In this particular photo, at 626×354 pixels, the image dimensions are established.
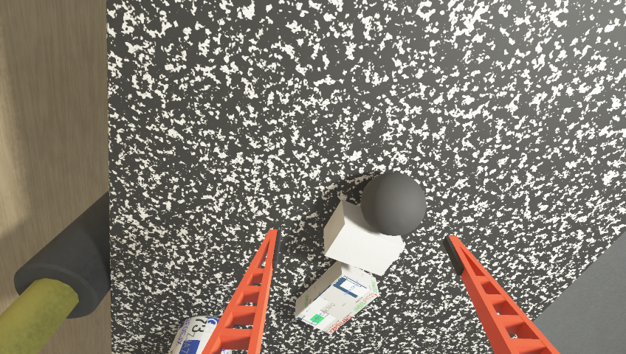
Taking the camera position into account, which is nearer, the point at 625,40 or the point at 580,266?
the point at 625,40

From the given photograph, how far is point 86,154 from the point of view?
67.6 cm

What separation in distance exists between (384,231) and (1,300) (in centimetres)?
70.4

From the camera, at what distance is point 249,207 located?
312mm

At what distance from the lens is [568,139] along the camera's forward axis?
0.274 m

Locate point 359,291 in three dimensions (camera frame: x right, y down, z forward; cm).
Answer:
(5.0, 12.5, 33.3)

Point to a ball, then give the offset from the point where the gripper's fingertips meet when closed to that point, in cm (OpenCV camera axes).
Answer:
(393, 203), offset (4.0, -0.8, 9.4)

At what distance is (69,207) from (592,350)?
2759mm

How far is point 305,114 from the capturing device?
265 millimetres

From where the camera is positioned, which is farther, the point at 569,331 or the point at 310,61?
the point at 569,331

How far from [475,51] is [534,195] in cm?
16.1

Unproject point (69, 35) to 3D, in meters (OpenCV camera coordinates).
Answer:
(-0.425, -0.248, 0.535)

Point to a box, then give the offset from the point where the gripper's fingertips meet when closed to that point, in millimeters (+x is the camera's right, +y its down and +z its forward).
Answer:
[336, 297], offset (1, 103, 185)

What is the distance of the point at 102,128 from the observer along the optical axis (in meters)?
0.710

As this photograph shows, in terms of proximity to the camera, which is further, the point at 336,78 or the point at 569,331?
the point at 569,331

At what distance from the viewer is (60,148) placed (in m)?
0.592

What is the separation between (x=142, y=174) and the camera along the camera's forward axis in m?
0.294

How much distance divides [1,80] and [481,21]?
60.4 centimetres

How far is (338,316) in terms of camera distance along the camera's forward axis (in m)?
0.354

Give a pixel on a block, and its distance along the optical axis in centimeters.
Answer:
(359, 240), 28.1 centimeters
